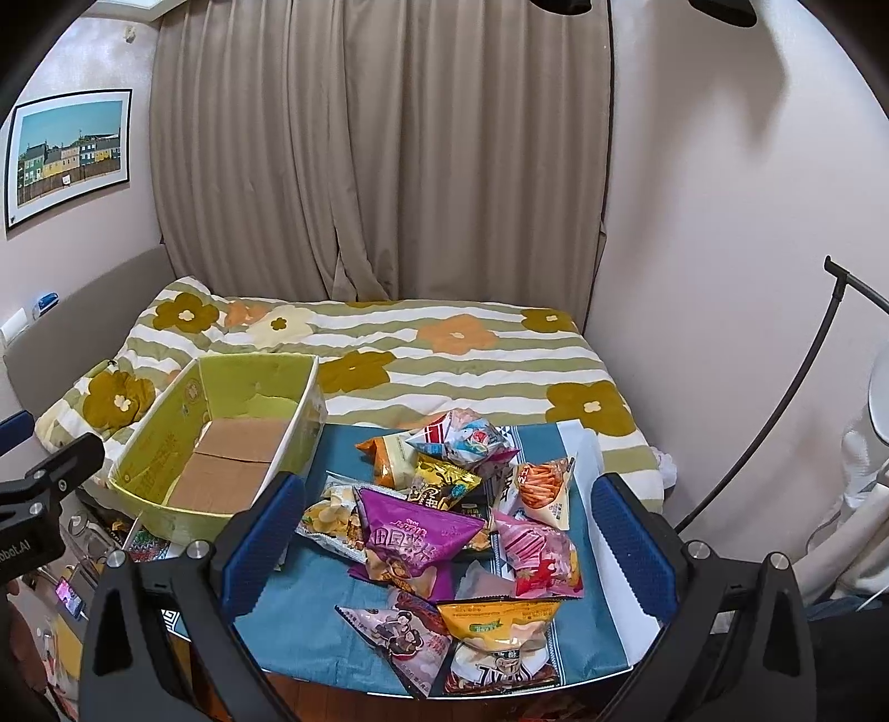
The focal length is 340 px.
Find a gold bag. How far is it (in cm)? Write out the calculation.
Pixel: (444, 481)
Endpoints: (415, 478), (467, 494)
Size in pixels = sqrt((467 - 415)^2 + (494 - 478)^2) = 54 px
Actual size ≈ 6.6 cm
Distance = focal length * actual size / size in pixels = 340 * 6.6 / 54 = 41.6 cm
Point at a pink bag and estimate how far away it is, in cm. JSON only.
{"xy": [535, 556], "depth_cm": 30.5}
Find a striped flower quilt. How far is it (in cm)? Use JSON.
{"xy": [444, 360], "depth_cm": 102.9}
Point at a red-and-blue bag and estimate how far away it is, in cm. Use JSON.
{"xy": [460, 440], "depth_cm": 39.6}
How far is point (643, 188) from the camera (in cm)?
89.0
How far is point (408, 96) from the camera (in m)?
1.019
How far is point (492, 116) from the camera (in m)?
1.050
